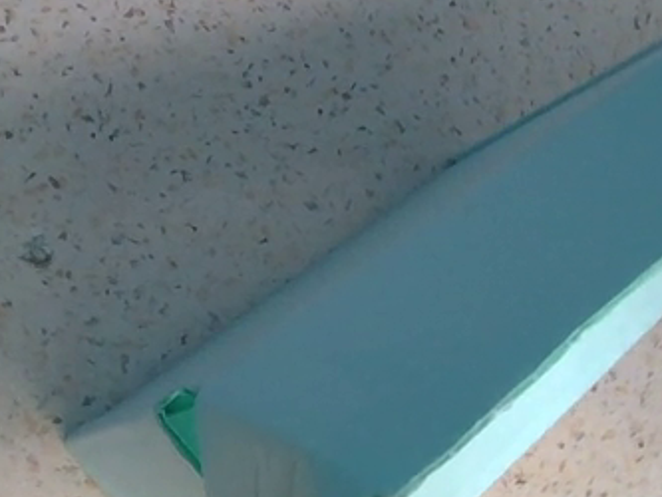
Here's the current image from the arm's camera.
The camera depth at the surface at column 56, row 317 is 7.7 inches.
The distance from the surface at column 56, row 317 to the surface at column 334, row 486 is 5.1 inches.
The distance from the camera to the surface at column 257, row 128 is 9.3 inches.
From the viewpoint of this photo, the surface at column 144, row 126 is 8.7 inches away.
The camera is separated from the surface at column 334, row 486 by 3.5 inches.
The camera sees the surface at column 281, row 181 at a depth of 9.3 inches.
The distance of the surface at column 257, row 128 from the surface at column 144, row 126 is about 1.4 inches.
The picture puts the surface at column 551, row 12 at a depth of 12.0 inches.
